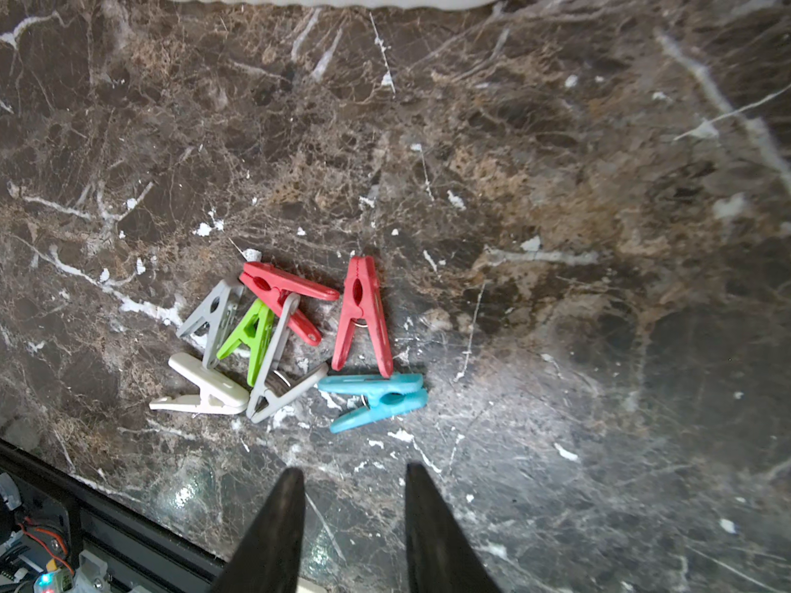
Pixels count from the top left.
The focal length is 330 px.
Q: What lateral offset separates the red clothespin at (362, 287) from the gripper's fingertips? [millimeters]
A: right 3 millimeters
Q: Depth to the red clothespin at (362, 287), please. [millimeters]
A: around 156 millimeters
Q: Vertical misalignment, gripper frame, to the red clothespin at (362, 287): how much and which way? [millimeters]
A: up 21 millimeters
